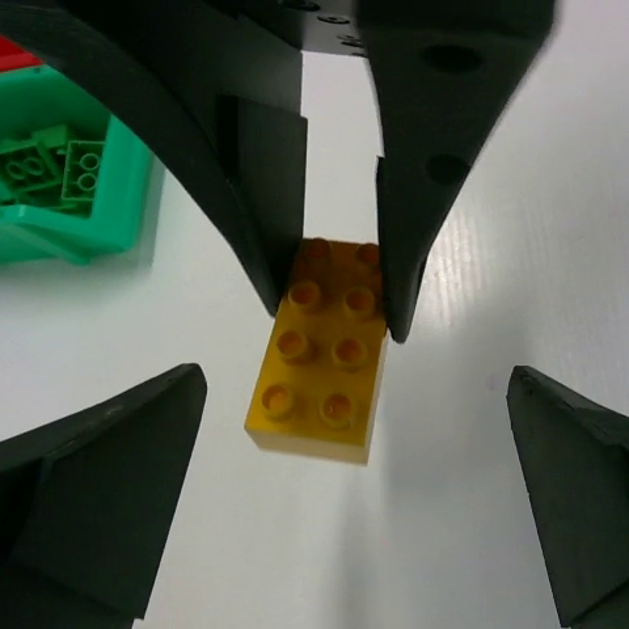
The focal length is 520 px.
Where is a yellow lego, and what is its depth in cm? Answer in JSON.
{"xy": [312, 406], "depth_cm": 11.0}
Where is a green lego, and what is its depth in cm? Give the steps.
Pixel: (83, 153)
Endpoints: (78, 201), (86, 141)
Size in the image = √((86 - 78)² + (201 - 141)²) = 61 px
True size ≈ 4.7 cm
Distance = focal length · true size / size in the image = 520 · 4.7 / 61 = 40.1 cm
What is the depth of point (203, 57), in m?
0.08
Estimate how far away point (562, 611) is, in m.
0.11
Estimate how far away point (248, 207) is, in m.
0.10
